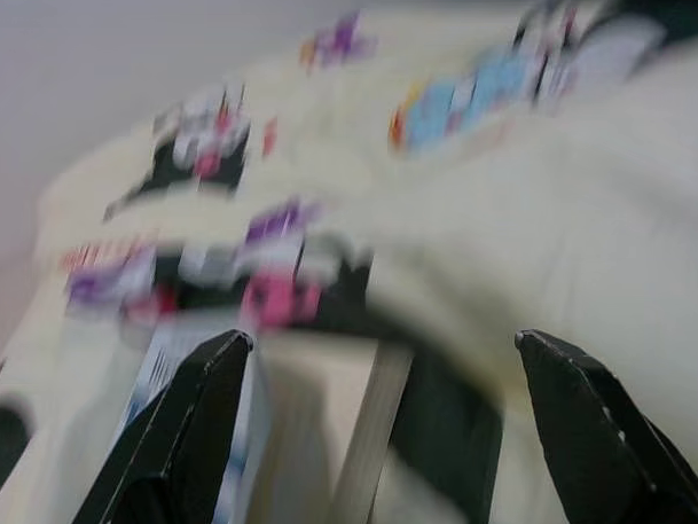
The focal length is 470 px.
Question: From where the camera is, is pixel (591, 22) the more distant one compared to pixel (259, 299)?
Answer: yes

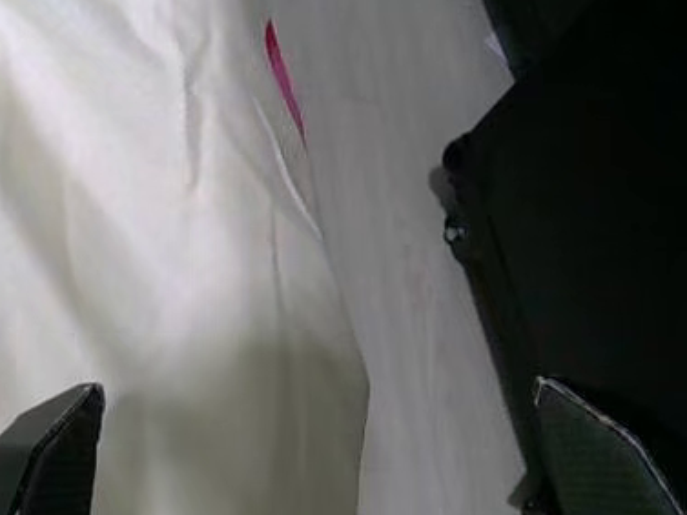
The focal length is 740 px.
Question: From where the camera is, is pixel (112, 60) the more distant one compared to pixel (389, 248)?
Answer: no

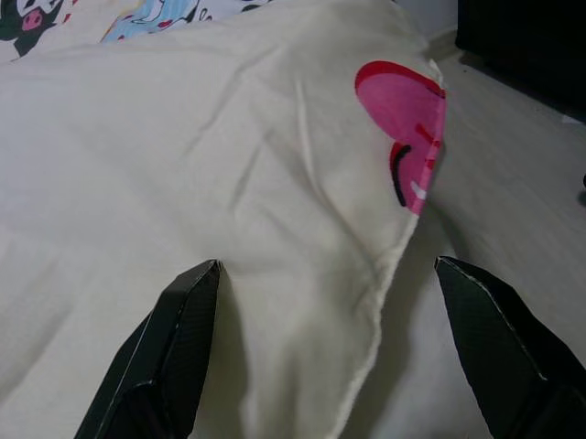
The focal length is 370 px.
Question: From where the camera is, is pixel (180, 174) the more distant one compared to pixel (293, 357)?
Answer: yes

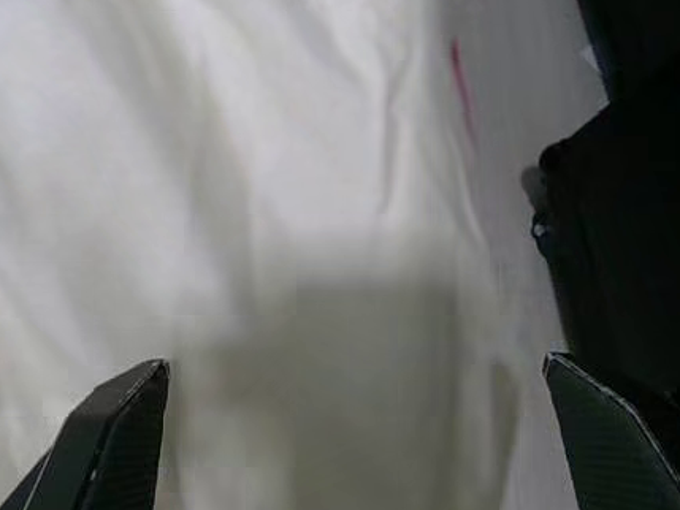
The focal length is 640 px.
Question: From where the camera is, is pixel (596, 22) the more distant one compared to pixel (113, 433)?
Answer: yes

